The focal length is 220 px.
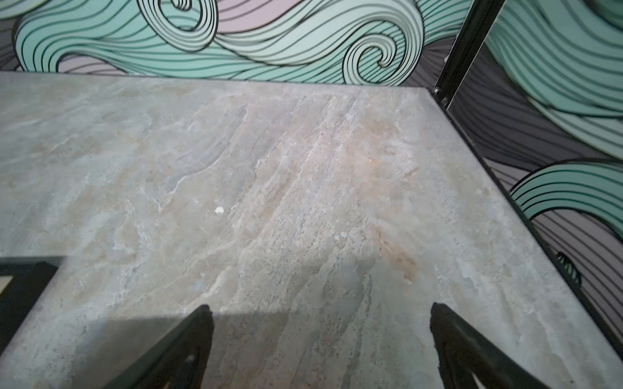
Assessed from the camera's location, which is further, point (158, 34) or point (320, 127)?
point (158, 34)

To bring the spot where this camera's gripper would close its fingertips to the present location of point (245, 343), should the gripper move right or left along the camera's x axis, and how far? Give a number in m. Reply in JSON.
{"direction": "left", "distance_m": 0.050}

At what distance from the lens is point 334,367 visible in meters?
0.15

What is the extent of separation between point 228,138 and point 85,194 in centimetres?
14.7

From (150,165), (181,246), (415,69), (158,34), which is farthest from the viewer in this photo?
(415,69)

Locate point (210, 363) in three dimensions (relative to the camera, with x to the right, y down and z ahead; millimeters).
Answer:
(-72, 105, 143)

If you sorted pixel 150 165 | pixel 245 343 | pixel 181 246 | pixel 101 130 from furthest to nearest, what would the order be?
pixel 101 130, pixel 150 165, pixel 181 246, pixel 245 343

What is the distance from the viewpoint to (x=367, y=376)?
0.477 ft

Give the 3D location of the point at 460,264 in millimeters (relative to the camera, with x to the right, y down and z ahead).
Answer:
(127, 62, 199)

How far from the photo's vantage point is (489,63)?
1.178 feet

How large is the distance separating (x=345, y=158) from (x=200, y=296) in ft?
0.66

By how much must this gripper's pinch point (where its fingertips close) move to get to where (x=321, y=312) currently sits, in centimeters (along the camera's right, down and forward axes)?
(0.2, 3.5, 7.2)

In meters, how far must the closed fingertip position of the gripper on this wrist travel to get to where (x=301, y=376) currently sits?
0.08

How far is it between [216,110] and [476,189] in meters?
0.35

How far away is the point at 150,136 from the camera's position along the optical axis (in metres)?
0.27

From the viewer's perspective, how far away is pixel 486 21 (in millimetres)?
356

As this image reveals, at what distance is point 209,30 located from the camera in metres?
0.36

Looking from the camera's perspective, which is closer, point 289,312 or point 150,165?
point 289,312

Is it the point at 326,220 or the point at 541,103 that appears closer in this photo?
the point at 326,220

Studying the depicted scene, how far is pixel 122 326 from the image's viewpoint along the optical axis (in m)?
0.15

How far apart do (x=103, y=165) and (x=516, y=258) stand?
1.415 ft

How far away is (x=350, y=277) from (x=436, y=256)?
0.276 feet

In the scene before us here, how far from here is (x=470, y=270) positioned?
19.7 cm

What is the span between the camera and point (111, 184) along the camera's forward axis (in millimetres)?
224

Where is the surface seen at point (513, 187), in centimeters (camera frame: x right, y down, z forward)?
(28.2, -0.6, 32.2)

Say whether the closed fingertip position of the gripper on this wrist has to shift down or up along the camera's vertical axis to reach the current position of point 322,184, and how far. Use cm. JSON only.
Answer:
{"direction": "up", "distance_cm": 5.8}

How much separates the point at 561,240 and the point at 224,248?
382 mm
